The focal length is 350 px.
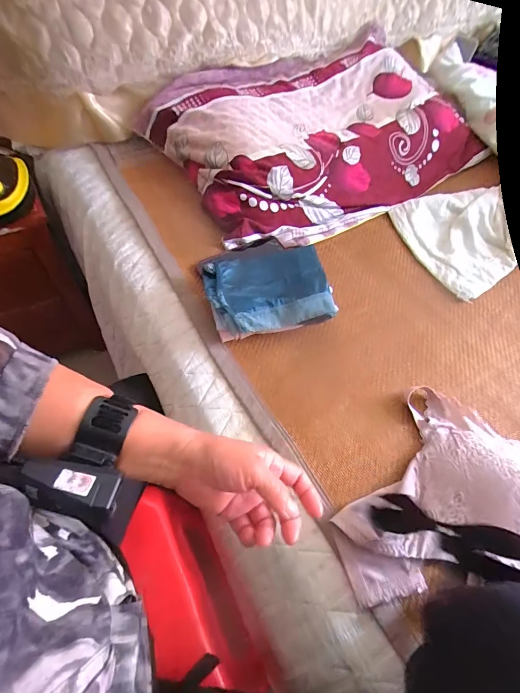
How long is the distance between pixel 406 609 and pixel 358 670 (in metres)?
0.07

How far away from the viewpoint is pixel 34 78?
2.250ft

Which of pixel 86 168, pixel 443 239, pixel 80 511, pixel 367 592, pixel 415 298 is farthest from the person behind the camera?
pixel 86 168

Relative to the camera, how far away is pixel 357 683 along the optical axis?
339 mm

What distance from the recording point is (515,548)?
11.70 inches

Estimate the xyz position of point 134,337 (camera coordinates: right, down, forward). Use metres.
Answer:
(-0.203, -0.014, 0.571)

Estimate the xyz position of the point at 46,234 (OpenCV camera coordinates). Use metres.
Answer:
(-0.467, -0.245, 0.771)

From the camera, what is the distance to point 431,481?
399 mm

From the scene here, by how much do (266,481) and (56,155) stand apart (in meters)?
0.77

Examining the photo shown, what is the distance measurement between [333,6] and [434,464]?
0.99m

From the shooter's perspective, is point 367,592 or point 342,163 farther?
point 342,163

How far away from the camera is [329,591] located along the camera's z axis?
1.204 feet

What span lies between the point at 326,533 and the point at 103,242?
23.22 inches

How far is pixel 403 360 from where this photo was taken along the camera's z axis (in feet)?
1.68

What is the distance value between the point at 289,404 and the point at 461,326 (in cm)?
30.7

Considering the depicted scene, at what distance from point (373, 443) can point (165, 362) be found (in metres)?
0.31

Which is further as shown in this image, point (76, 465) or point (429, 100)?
point (429, 100)

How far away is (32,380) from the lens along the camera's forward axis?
266 mm

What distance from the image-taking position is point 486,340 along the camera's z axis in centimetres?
53.9

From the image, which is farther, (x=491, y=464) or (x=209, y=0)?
(x=209, y=0)

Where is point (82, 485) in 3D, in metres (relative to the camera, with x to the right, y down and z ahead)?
(-0.125, 0.098, 0.249)

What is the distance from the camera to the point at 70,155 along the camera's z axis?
2.437ft

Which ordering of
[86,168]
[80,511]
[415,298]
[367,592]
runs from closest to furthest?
[80,511], [367,592], [415,298], [86,168]
